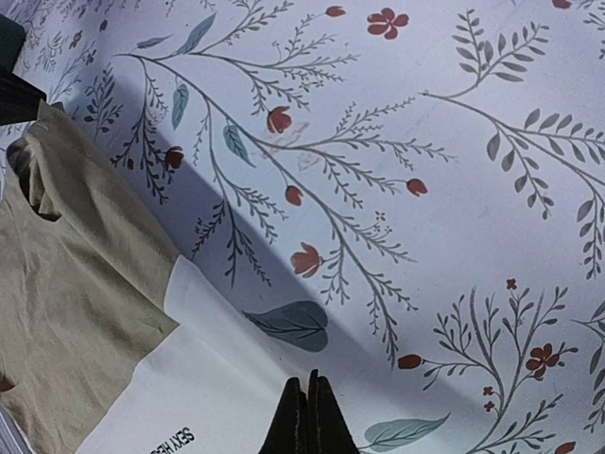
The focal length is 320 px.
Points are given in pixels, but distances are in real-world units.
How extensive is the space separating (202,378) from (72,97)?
201 millimetres

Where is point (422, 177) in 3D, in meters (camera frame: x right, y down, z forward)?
(0.040, -0.016, 0.105)

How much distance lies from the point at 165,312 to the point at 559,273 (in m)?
0.148

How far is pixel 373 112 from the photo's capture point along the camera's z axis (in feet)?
0.364

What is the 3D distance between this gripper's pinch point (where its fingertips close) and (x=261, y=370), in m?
0.021

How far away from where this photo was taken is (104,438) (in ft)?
0.483

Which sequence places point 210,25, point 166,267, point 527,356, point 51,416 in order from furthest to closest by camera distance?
point 51,416 > point 210,25 > point 166,267 > point 527,356

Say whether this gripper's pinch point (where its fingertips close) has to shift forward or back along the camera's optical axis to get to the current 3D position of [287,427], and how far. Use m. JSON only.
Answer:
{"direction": "back", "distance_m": 0.028}

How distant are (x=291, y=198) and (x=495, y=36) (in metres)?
0.105

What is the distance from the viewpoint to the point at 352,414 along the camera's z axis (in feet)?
0.354

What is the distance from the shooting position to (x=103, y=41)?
0.167 m

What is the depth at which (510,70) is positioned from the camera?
0.095m

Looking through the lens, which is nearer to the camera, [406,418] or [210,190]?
[406,418]

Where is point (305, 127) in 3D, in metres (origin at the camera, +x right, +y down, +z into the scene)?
(0.001, -0.037, 0.119)

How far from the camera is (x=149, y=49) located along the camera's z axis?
0.150 metres

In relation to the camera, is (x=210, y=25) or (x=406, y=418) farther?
(x=210, y=25)

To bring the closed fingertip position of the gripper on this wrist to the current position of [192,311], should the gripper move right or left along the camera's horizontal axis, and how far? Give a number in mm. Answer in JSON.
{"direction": "left", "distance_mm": 42}

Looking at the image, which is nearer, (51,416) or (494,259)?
(494,259)

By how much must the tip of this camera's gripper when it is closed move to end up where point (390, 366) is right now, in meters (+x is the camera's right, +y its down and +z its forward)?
(0.030, -0.002, 0.011)

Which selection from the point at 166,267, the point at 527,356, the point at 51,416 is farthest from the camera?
the point at 51,416

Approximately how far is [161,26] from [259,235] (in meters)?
0.137

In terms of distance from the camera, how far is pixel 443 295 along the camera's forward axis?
101 millimetres

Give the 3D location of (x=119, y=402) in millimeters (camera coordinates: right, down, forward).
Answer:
(-104, 100, 142)

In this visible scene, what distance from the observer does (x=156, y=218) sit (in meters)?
0.139

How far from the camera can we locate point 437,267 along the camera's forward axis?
10.2 cm
